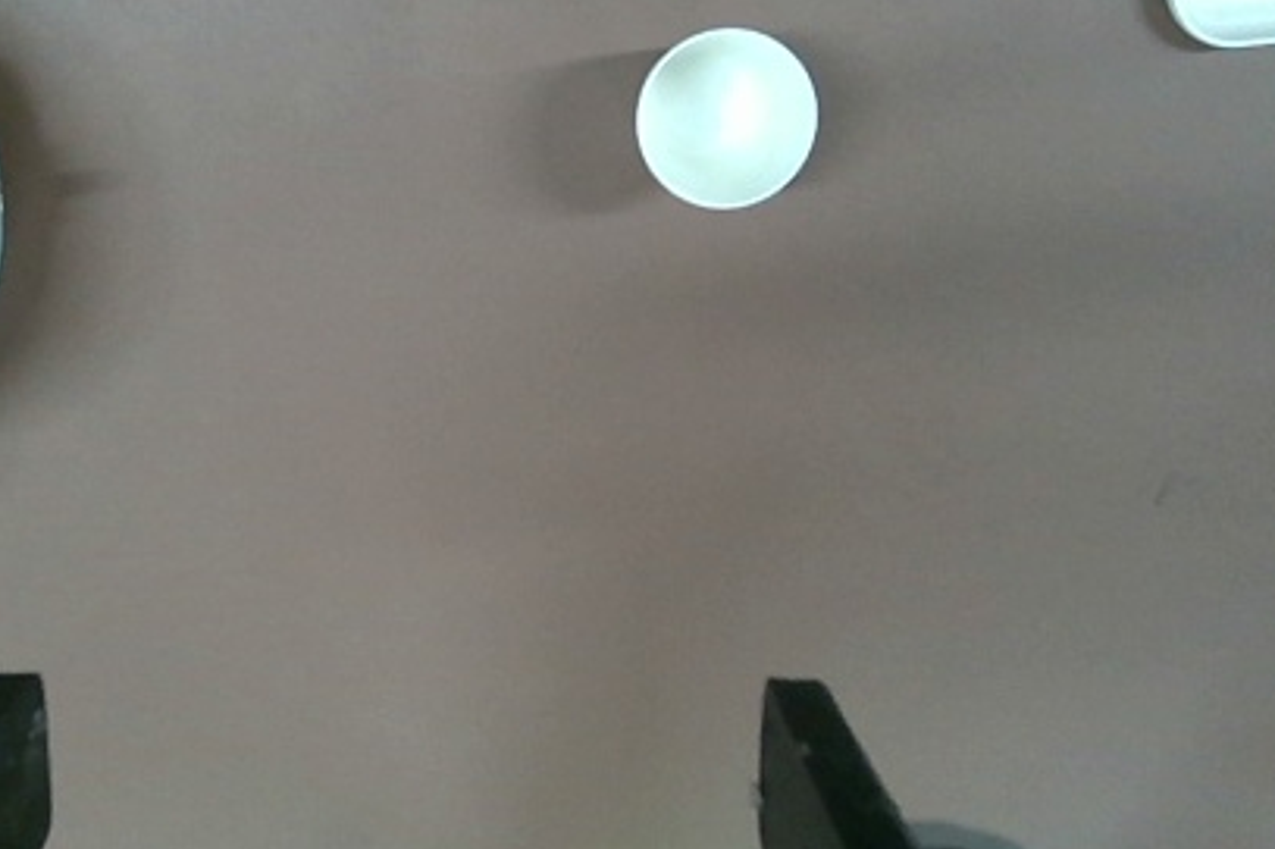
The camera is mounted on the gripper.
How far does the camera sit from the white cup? 59 cm
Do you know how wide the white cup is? 8 cm
